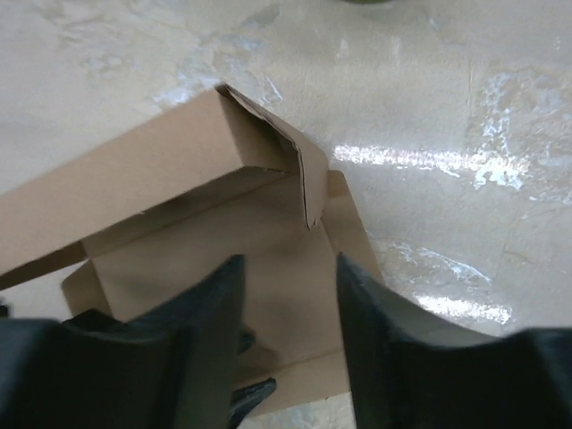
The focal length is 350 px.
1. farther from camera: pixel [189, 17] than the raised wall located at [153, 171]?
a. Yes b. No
a
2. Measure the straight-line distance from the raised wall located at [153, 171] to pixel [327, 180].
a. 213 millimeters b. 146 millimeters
b
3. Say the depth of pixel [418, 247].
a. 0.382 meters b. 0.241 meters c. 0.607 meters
b
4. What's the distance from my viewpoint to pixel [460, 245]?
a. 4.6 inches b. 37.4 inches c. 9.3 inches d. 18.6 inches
c
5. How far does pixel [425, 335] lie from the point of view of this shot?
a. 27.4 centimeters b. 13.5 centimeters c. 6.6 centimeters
c
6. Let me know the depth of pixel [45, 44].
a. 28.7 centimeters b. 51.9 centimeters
a
